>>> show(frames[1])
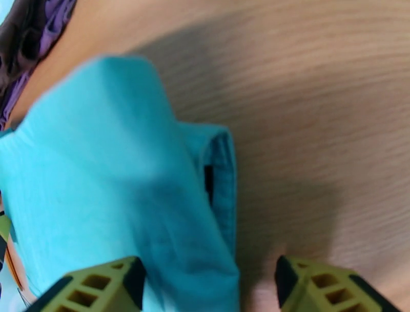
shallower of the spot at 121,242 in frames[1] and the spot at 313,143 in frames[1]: spot at 313,143 in frames[1]
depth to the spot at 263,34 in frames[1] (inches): 4
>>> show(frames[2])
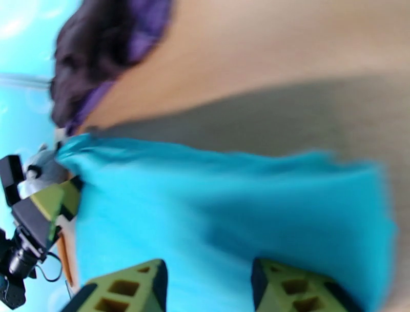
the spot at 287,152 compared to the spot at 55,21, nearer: spot at 287,152
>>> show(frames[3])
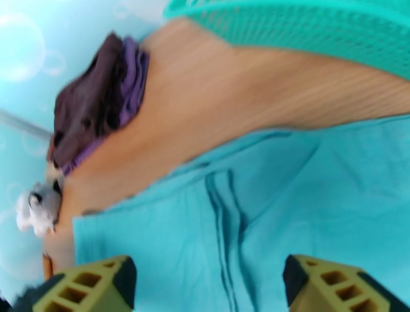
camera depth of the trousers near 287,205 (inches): 7
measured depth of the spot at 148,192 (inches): 11
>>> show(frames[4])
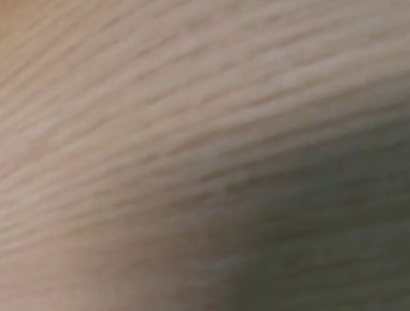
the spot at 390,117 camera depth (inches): 4
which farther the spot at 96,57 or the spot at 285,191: spot at 96,57
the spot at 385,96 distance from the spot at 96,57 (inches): 3
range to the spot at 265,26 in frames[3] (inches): 7
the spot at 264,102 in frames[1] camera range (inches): 4
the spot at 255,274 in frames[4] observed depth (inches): 4
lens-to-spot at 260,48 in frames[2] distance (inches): 5
